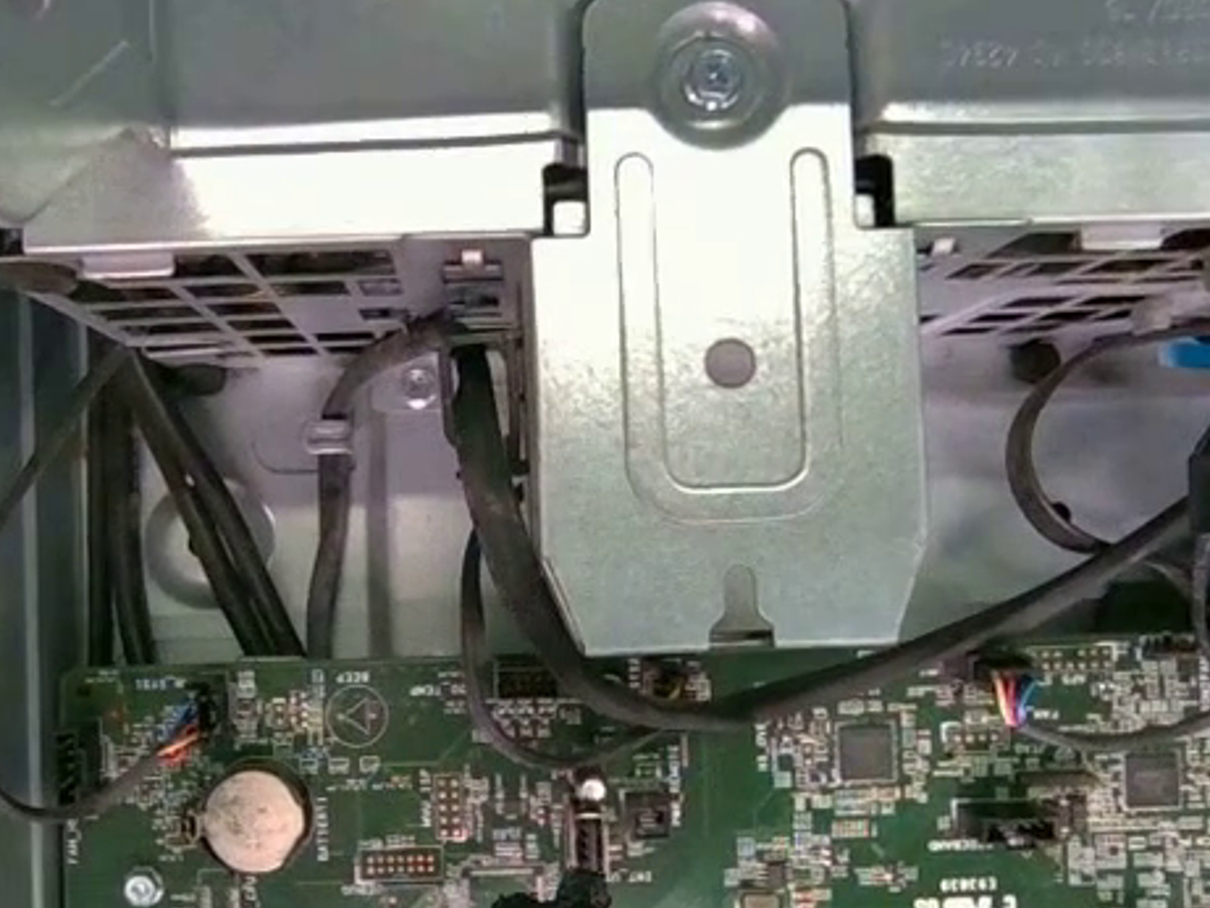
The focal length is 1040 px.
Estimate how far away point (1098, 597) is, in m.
0.225
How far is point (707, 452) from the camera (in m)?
0.130
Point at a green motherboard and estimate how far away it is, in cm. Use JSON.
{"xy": [885, 862], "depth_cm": 21.1}
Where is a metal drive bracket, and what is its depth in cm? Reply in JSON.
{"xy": [728, 413], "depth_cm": 13.0}
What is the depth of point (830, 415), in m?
0.130
